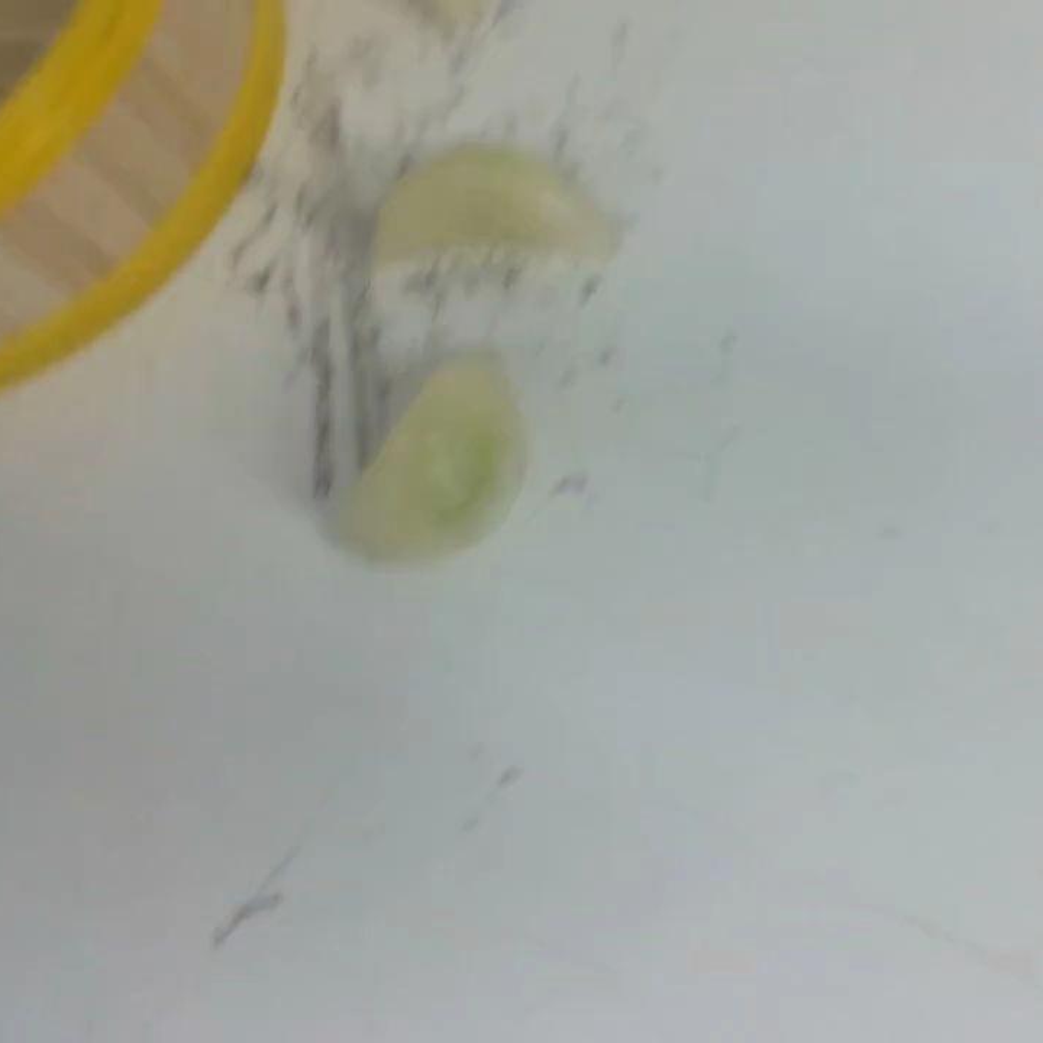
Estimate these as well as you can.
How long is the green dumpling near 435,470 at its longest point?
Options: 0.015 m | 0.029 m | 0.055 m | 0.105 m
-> 0.055 m
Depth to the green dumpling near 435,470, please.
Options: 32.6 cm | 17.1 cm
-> 32.6 cm
